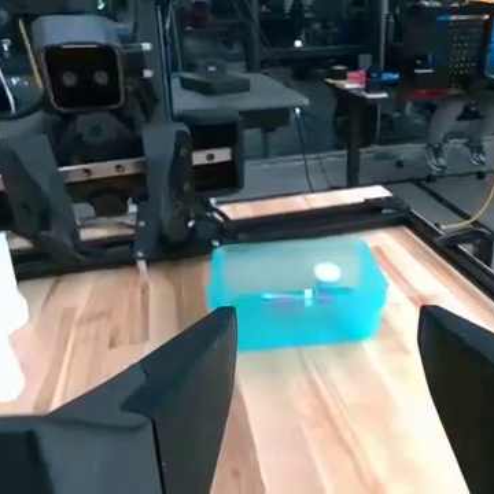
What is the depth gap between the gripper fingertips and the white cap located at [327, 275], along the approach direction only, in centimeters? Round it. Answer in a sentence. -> The forward offset of the white cap located at [327, 275] from the gripper's fingertips along the gripper's pointing direction is 34 centimeters.
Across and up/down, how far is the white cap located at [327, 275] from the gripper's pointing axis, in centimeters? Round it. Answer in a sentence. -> The sideways and vertical offset from the gripper's axis to the white cap located at [327, 275] is 3 centimeters to the right and 14 centimeters down.
